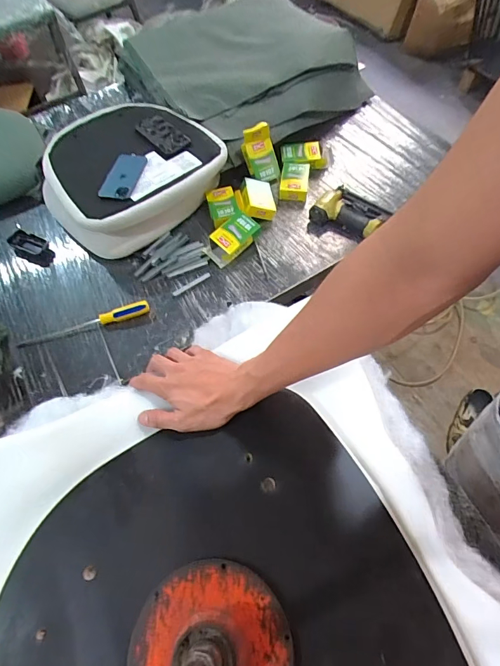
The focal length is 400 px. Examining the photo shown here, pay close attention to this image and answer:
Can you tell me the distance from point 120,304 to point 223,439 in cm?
62.2

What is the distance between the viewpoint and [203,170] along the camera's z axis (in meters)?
1.052

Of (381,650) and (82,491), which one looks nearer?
(381,650)

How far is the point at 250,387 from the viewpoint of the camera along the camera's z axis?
40.9 cm

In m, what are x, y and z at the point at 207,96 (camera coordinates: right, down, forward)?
(-0.126, -0.708, 1.196)

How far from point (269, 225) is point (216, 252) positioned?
0.167 m

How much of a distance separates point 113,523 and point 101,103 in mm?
1511

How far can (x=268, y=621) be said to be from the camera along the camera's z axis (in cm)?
36.6

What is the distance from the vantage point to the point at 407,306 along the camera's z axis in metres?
0.294

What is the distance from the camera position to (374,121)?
1.308m

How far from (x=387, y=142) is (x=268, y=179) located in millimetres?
443

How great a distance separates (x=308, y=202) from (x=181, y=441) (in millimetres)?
833

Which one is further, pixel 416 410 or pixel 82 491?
pixel 416 410

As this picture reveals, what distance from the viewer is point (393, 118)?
1262 mm

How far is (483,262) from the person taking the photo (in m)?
0.238

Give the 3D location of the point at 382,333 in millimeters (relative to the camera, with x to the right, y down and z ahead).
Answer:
(106, 0, 319)

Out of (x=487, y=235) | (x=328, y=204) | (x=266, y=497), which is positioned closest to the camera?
(x=487, y=235)

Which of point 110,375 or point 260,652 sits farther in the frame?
point 110,375

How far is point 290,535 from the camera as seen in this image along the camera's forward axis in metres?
0.407

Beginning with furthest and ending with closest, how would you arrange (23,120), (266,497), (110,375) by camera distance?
(23,120) → (110,375) → (266,497)

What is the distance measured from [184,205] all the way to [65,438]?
0.761m

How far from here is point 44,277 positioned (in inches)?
40.19

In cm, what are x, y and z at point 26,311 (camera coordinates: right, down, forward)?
(-54.2, -5.1, 96.7)
